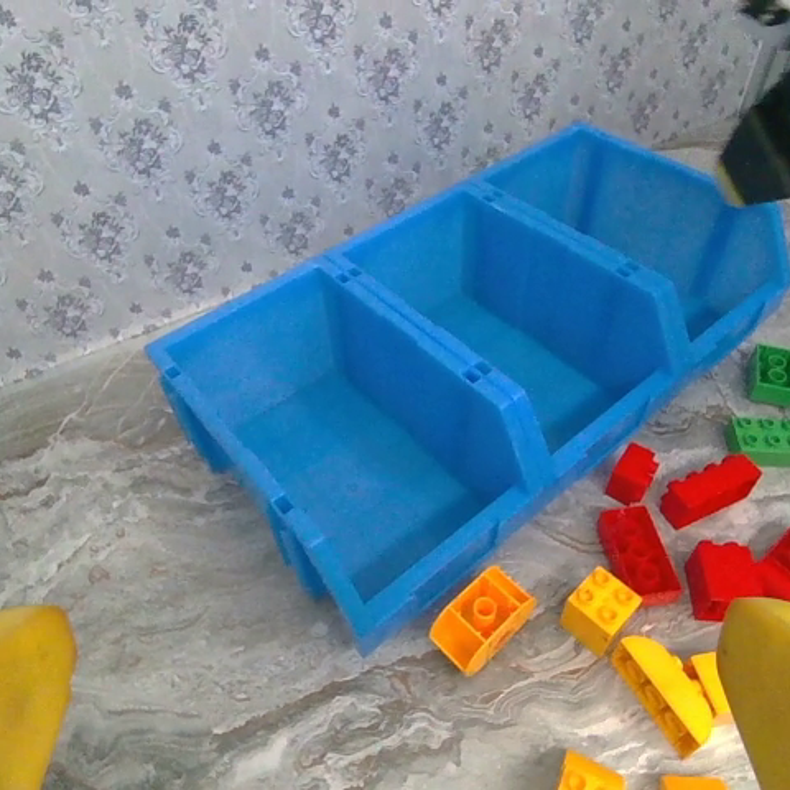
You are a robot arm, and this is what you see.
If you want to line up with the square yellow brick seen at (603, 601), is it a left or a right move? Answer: right
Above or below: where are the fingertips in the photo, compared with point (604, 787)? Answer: above
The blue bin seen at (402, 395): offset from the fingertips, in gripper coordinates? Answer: 9 mm to the right, 139 mm down, 374 mm forward
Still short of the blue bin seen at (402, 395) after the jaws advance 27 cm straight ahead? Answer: yes
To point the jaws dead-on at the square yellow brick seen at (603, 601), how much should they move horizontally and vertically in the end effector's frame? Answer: 127 mm to the right, 204 mm down
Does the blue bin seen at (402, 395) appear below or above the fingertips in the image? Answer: above
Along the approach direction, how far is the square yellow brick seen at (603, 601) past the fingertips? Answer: 225 mm
